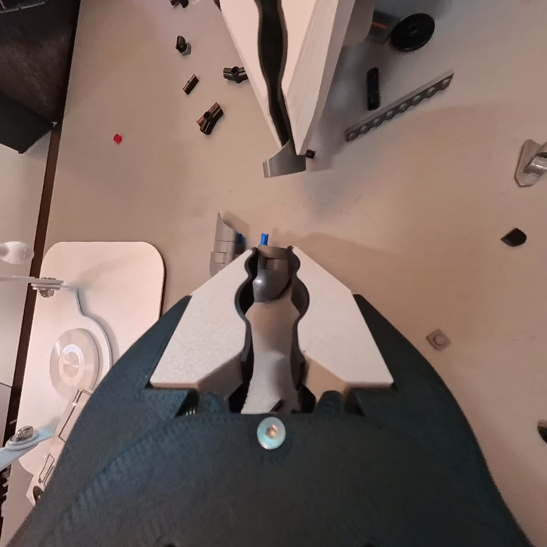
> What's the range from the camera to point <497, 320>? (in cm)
12.1 cm.
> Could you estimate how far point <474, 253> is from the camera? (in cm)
Close to 12.7 cm.
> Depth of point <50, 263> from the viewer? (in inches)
9.6 in from the camera.
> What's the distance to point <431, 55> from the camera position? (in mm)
Somewhere near 144 mm.
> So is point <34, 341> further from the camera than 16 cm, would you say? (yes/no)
Yes
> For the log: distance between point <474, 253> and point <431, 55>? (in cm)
Close to 12.7 cm.
